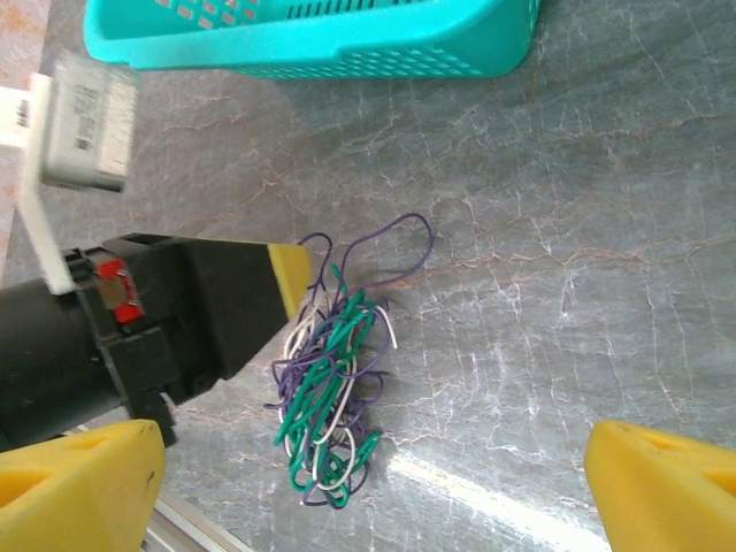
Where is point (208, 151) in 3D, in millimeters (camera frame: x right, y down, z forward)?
(-129, -96, 354)

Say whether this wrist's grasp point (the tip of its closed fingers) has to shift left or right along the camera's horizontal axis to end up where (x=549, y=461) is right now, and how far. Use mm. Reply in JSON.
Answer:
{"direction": "right", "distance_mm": 79}

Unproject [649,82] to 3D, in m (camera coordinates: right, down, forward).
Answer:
(0.119, -0.082, 0.192)

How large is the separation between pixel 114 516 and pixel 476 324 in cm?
17.6

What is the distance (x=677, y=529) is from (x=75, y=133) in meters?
0.187

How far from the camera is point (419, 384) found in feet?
0.780

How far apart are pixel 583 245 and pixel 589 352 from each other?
0.047 metres

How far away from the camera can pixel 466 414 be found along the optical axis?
0.730ft

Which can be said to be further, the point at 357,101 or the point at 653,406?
the point at 357,101

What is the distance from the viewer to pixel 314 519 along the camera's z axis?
0.872ft

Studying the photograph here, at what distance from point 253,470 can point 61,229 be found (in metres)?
0.364

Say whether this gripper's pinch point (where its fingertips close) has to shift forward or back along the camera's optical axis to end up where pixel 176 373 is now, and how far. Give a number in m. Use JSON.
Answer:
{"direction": "forward", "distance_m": 0.054}

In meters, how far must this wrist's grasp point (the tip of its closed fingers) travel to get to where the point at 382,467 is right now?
0.167

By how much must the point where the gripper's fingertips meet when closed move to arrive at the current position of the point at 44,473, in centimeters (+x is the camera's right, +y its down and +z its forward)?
(-5.2, -0.4, -2.3)

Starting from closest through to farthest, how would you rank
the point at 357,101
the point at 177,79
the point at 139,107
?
the point at 357,101 → the point at 177,79 → the point at 139,107

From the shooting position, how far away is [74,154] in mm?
148

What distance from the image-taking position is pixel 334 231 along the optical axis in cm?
27.8

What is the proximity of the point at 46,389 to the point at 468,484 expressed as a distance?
18.2 centimetres

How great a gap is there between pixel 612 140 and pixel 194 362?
0.660 feet

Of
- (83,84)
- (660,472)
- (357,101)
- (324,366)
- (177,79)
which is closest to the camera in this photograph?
(660,472)

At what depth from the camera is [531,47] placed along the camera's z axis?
22.1 cm

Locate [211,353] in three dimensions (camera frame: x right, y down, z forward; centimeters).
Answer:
(-6.5, 3.3, 17.9)

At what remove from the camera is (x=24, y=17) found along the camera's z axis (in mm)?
572

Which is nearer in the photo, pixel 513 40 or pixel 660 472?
pixel 660 472

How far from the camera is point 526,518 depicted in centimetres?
20.3

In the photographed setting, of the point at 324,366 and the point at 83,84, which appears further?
the point at 324,366

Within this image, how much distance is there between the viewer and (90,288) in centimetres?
13.4
